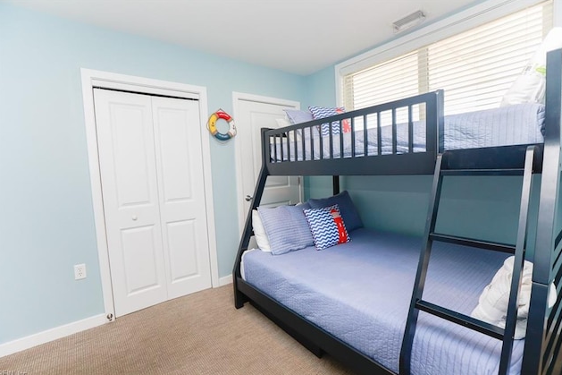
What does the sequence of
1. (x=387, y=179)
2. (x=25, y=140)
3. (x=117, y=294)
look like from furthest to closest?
1. (x=387, y=179)
2. (x=117, y=294)
3. (x=25, y=140)

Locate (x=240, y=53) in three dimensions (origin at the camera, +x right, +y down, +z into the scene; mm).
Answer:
(-404, -1350, 2772)

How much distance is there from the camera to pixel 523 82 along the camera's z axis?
130 centimetres

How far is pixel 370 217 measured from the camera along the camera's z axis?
3000 mm

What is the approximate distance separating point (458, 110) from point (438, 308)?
1.89m

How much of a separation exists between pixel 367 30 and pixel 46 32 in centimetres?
252

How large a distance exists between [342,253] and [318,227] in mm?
323

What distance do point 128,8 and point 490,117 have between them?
2.36m

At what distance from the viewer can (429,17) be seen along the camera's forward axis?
2.27m

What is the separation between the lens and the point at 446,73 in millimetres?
2365

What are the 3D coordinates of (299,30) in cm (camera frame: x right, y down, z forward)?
(16, -136, 239)

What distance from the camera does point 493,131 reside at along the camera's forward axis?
4.01 ft

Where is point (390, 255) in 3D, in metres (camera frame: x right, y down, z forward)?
(0.82, 0.51, 2.05)

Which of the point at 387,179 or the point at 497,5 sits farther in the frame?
the point at 387,179

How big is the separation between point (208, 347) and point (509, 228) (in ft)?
7.66

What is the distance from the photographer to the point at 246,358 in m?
1.76

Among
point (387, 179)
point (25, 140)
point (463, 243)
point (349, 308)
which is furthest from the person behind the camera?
point (387, 179)

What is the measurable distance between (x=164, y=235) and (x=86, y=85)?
1381 mm

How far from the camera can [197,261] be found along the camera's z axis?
9.13ft

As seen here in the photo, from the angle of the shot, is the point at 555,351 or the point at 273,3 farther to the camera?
the point at 273,3

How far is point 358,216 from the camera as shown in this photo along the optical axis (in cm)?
296

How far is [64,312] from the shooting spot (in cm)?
209

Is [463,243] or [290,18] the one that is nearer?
[463,243]
